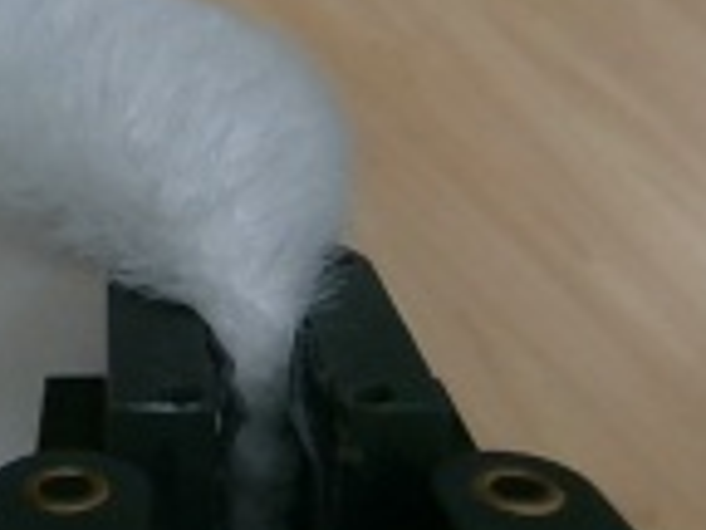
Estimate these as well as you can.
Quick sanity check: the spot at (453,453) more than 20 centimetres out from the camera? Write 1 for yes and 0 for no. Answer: 0
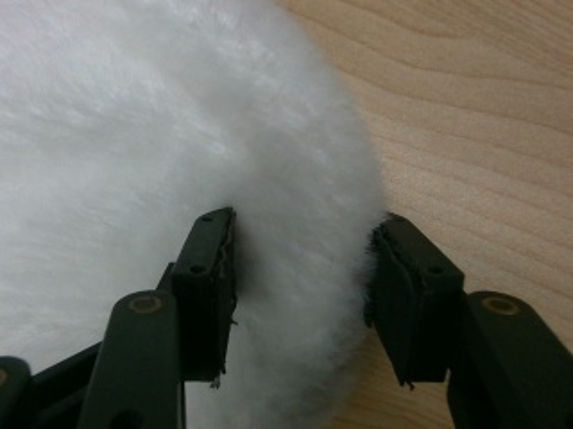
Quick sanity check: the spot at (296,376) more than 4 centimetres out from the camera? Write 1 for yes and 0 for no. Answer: 1
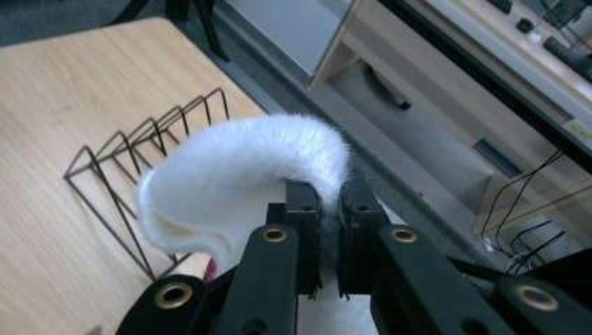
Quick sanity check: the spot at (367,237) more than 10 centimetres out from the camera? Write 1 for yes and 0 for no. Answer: 0
